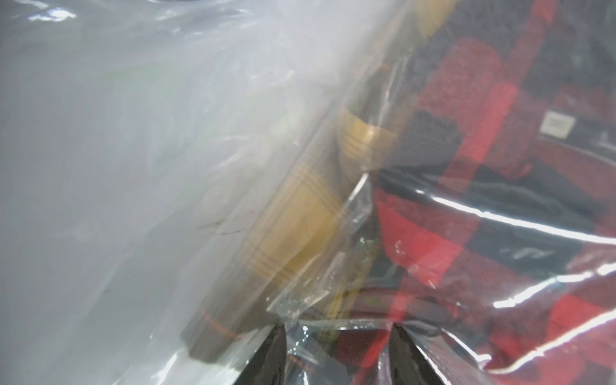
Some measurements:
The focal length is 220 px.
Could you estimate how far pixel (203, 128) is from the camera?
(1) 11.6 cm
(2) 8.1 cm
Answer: (1)
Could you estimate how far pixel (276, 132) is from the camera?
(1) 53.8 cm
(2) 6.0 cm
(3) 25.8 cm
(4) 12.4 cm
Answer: (4)
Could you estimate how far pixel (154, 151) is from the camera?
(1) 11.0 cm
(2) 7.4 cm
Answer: (1)
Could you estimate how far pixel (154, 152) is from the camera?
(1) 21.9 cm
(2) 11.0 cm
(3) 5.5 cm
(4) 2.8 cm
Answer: (2)
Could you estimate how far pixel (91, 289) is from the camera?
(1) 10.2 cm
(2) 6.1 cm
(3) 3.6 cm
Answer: (1)
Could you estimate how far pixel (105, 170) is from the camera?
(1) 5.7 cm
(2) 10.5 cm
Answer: (2)
